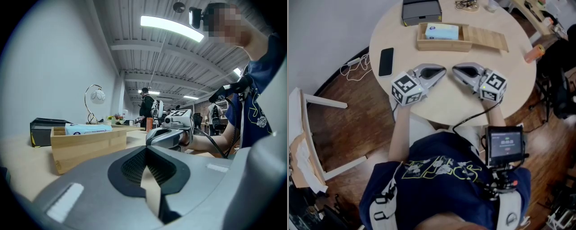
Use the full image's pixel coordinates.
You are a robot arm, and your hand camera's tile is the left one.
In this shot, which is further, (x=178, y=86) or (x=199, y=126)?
(x=178, y=86)

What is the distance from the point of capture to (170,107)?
4.726 meters

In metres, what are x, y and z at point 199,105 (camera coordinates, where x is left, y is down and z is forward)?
(-4.009, -0.630, 4.052)

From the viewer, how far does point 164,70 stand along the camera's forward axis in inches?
105.03

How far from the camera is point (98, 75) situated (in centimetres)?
147.8

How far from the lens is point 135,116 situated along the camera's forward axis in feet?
14.558

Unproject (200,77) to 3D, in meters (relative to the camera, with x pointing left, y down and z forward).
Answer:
(-2.862, -1.831, 2.589)

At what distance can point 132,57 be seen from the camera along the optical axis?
2063 mm

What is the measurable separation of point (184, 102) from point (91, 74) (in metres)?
5.515

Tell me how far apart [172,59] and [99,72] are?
8.189 ft

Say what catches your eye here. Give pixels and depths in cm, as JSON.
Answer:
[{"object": "pack", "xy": [88, 129], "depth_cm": 14.7}]

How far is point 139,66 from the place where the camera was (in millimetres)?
2485

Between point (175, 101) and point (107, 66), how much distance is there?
14.570 ft

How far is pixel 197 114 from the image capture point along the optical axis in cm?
244.2

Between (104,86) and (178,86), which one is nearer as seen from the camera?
(104,86)

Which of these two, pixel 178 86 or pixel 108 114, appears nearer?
pixel 108 114

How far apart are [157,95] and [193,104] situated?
2868 mm

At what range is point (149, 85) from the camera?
3538 mm
